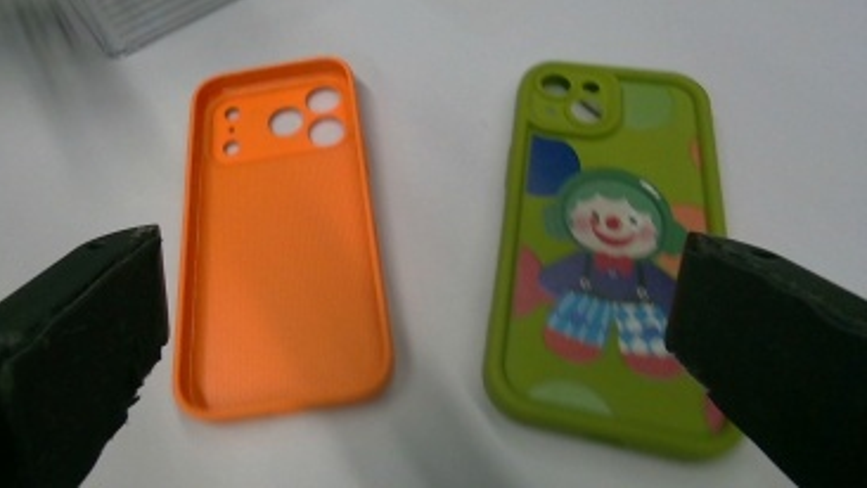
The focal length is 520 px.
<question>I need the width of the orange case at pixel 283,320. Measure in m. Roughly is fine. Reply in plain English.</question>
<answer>A grasp on the orange case at pixel 283,320 requires a jaw opening of about 0.08 metres.</answer>
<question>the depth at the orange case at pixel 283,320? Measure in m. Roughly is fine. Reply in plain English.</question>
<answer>The estimated depth of the orange case at pixel 283,320 from the camera is 0.19 metres.</answer>
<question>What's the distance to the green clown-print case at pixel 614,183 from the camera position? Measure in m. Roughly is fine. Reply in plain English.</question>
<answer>The green clown-print case at pixel 614,183 is at a depth of 0.19 metres.</answer>
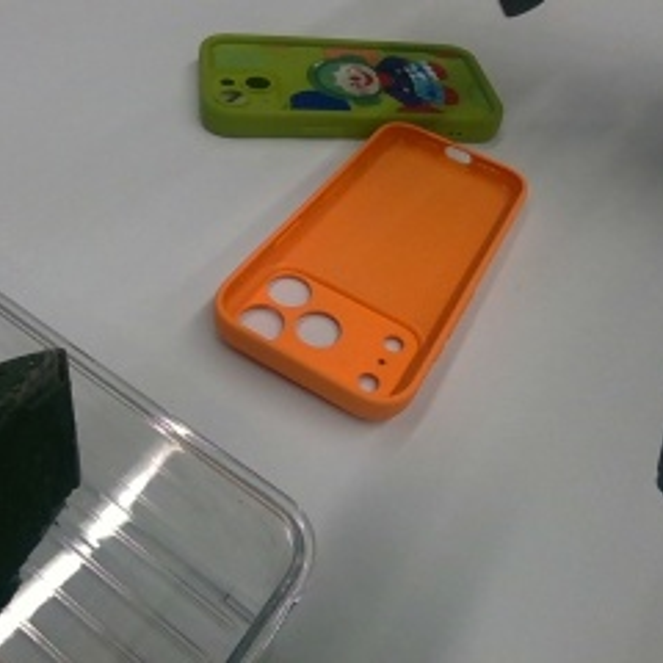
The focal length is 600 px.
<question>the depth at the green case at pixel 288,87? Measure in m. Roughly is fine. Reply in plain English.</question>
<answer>The estimated depth of the green case at pixel 288,87 from the camera is 0.29 metres.</answer>
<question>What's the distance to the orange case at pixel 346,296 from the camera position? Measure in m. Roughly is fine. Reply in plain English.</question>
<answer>The orange case at pixel 346,296 is at a depth of 0.23 metres.</answer>
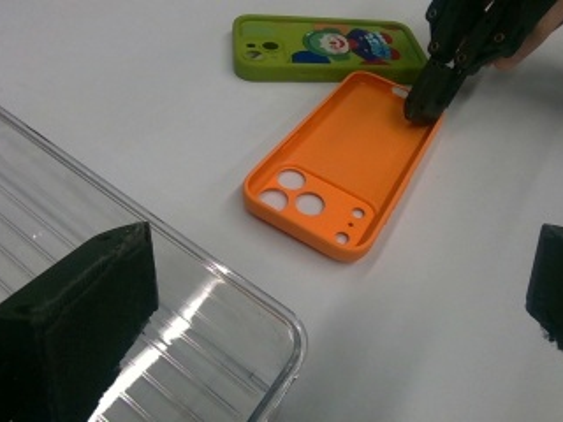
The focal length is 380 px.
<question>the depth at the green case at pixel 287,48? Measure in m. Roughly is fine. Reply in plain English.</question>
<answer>The estimated depth of the green case at pixel 287,48 from the camera is 0.29 metres.</answer>
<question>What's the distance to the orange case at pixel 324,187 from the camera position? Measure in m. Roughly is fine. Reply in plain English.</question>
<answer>The orange case at pixel 324,187 is at a depth of 0.22 metres.</answer>
